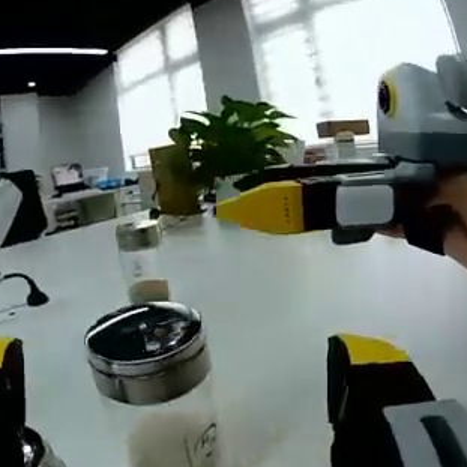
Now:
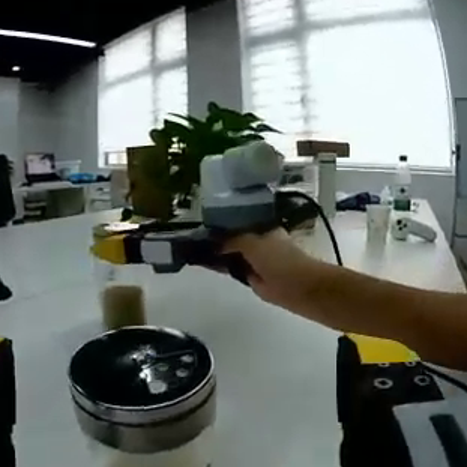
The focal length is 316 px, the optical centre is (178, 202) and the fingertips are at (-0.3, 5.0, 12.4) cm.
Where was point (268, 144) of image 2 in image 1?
[283, 131]
